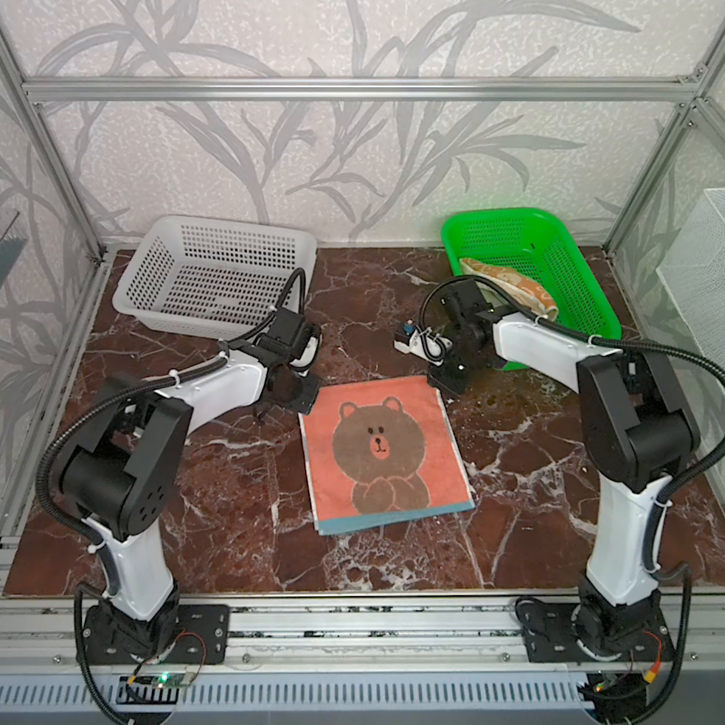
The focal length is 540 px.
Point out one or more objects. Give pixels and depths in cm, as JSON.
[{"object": "aluminium frame rail", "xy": [35, 88], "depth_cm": 95.9}]
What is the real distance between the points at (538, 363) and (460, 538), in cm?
33.9
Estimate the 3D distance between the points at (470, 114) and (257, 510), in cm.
80.7
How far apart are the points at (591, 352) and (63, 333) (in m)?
1.018
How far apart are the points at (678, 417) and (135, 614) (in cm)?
63.3
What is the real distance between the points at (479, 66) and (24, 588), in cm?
111.6
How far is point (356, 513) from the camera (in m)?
0.855
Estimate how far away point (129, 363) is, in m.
1.048
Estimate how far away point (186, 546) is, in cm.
83.4
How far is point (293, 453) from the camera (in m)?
0.930
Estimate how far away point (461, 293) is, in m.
0.841
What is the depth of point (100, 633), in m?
0.745
